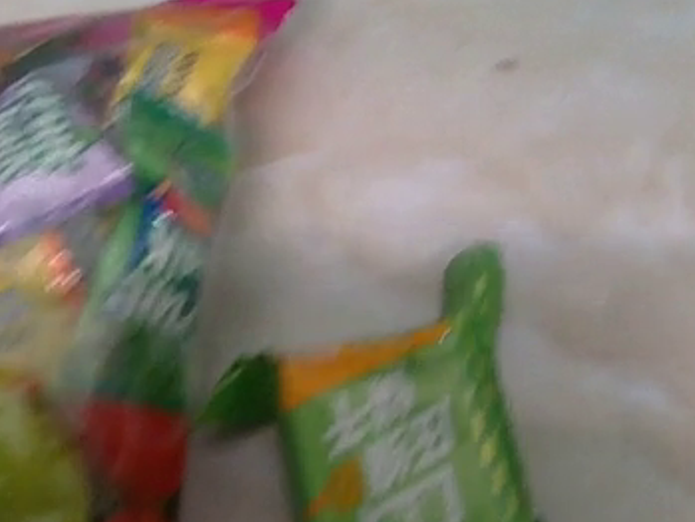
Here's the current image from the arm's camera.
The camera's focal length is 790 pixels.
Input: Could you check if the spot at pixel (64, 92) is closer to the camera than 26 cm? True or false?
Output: true
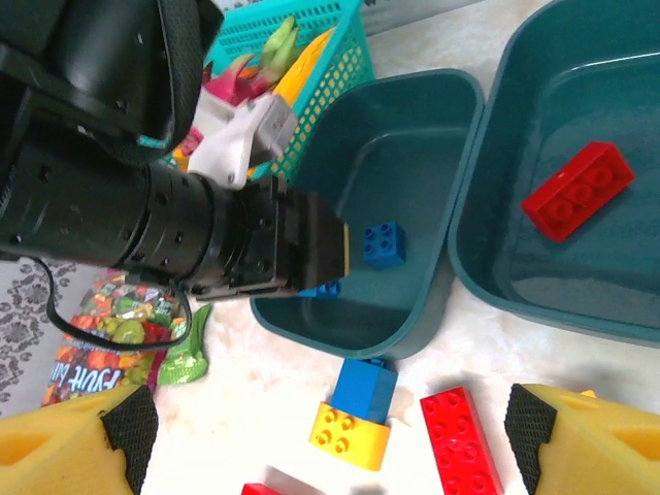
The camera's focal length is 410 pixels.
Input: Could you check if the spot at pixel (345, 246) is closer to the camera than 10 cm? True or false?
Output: false
